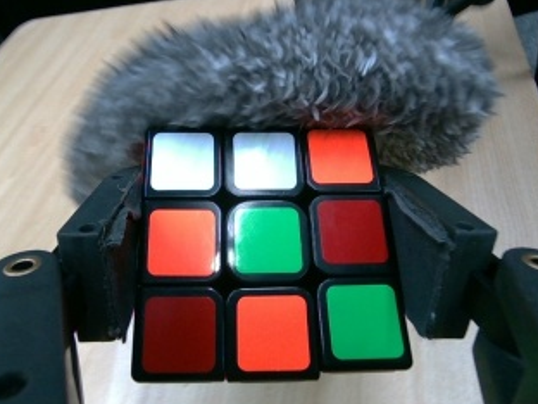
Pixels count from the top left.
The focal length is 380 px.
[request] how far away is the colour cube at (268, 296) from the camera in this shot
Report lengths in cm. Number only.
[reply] 8.3
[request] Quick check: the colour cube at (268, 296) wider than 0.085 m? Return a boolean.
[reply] false
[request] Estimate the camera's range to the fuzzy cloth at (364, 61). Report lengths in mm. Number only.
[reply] 101
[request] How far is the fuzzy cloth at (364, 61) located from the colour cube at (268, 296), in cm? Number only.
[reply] 6.8
